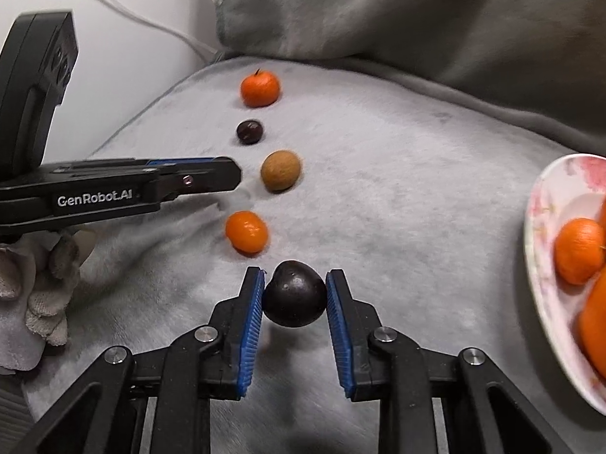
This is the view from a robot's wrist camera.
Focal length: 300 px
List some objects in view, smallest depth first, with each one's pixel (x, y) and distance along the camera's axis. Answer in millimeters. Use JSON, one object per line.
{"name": "brown round fruit", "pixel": [281, 169], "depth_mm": 201}
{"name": "brown round fruit", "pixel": [262, 88], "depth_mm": 280}

